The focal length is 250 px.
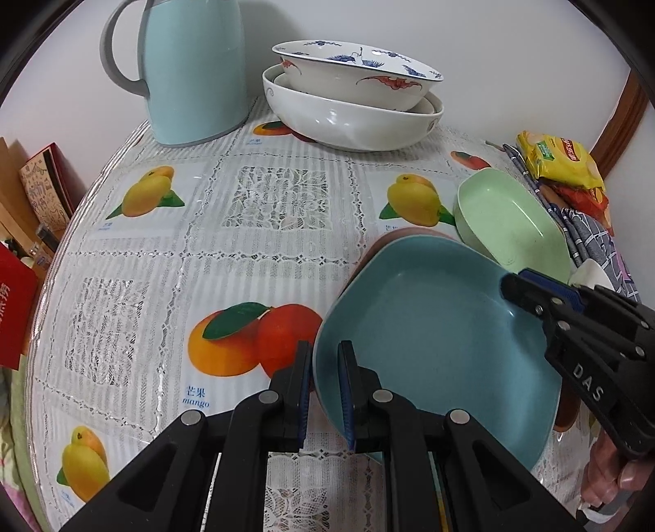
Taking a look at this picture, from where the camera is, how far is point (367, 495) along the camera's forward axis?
102 mm

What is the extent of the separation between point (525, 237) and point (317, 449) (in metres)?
0.288

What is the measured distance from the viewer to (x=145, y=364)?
0.394ft

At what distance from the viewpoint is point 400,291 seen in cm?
14.9

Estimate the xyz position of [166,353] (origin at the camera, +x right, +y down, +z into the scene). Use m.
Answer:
(-0.094, 0.041, 0.125)

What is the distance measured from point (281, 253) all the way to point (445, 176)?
0.196 meters

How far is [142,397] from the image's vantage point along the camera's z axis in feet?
0.362

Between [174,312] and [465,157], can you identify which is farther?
[465,157]

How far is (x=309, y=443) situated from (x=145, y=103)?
1.137 ft

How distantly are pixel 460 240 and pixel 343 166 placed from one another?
0.125 metres

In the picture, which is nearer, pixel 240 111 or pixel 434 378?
pixel 434 378

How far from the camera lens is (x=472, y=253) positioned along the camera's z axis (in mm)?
147

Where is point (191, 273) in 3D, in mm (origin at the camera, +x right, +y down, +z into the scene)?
(-88, -7, 151)

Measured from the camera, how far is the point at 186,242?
0.527 ft

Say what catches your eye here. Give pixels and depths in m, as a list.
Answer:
- fruit-print tablecloth (204, 229): 0.168 m

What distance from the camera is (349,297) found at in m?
0.129

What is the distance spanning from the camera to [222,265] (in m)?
0.156

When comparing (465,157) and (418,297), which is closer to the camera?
(418,297)
